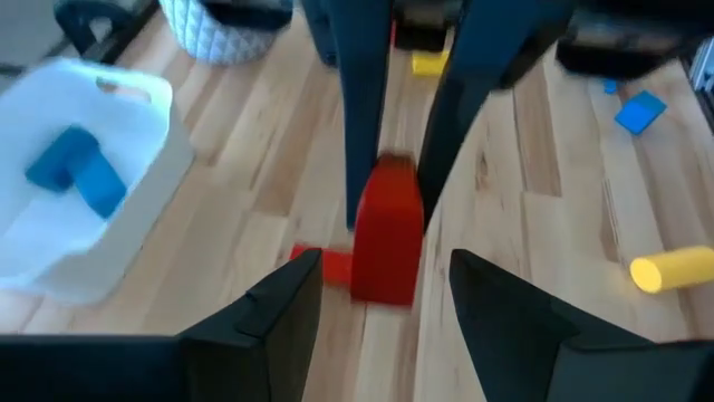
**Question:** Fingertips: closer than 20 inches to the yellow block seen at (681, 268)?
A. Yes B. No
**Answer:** A. Yes

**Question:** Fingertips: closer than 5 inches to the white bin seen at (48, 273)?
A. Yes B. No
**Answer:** B. No

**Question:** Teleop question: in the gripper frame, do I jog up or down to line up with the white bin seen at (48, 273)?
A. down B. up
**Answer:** A. down

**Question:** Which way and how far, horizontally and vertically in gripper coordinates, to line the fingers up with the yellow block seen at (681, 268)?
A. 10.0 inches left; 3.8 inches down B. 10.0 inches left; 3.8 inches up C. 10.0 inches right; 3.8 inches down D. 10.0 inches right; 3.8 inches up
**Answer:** C. 10.0 inches right; 3.8 inches down

